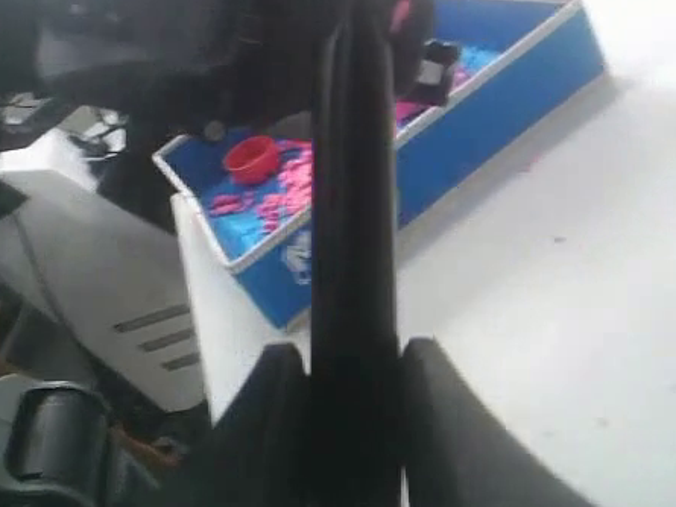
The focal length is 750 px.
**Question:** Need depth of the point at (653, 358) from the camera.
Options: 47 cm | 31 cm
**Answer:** 47 cm

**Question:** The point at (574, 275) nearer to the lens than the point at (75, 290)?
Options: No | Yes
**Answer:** Yes

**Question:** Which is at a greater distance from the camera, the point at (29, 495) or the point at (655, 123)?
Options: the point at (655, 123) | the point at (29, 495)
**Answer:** the point at (655, 123)

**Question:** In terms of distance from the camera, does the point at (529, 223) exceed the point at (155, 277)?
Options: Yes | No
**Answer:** No

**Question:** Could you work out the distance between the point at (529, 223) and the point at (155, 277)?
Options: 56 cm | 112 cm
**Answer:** 112 cm

